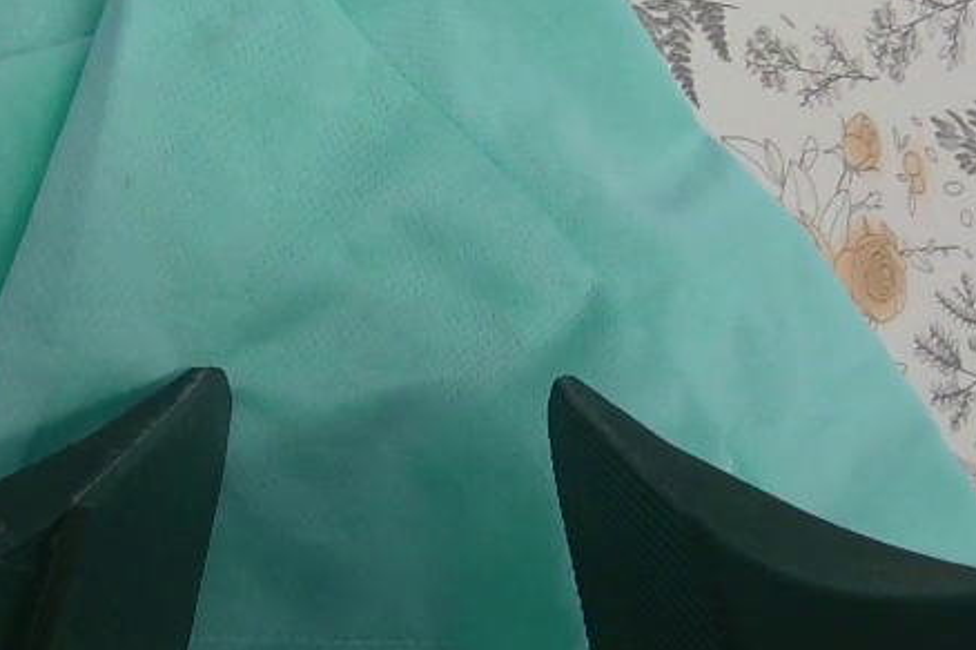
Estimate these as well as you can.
If the image were mistakenly rotated 180 degrees, which side of centre would the orange rose at (874, 261) land on, left or right?
Answer: left
Imagine wiping the image blank with a sideways stroke beginning at the left border. Does the orange rose at (874, 261) vanish ahead of the centre point?
Answer: no
